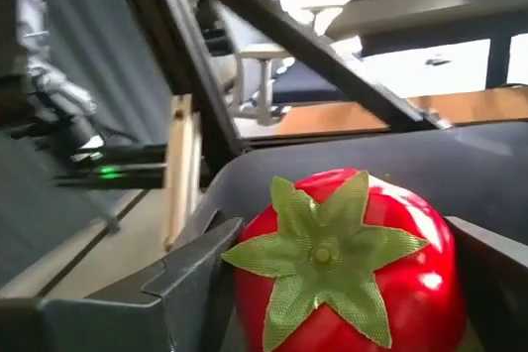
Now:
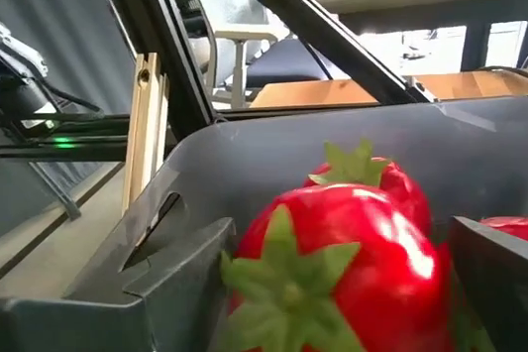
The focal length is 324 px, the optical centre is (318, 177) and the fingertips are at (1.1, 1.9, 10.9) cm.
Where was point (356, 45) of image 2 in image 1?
[365, 77]
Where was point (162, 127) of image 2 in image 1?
[197, 159]
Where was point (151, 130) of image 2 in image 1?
[187, 163]
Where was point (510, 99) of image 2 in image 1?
[516, 125]
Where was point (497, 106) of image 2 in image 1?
[504, 132]
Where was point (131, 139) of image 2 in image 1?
[169, 172]
